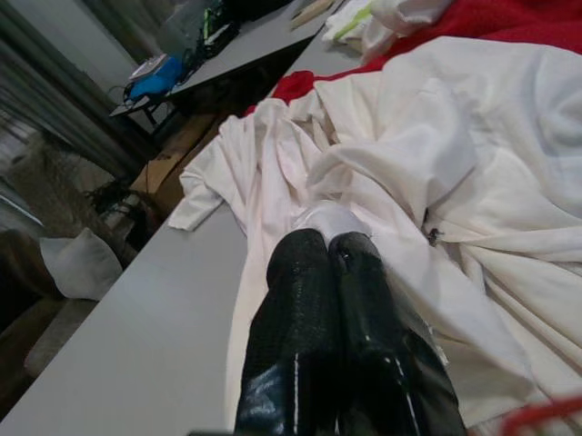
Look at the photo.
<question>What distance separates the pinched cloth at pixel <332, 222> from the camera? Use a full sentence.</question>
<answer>The pinched cloth at pixel <332, 222> lies at roughly 10.4 centimeters from the camera.</answer>
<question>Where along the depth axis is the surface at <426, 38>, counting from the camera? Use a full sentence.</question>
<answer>The surface at <426, 38> is at a depth of 39.4 centimeters.</answer>
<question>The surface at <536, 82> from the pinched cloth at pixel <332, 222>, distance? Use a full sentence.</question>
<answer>The estimated distance from the pinched cloth at pixel <332, 222> to the surface at <536, 82> is 23.4 centimeters.</answer>
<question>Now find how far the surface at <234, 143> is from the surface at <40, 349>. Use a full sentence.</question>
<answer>The distance of the surface at <40, 349> from the surface at <234, 143> is about 105.2 centimeters.</answer>
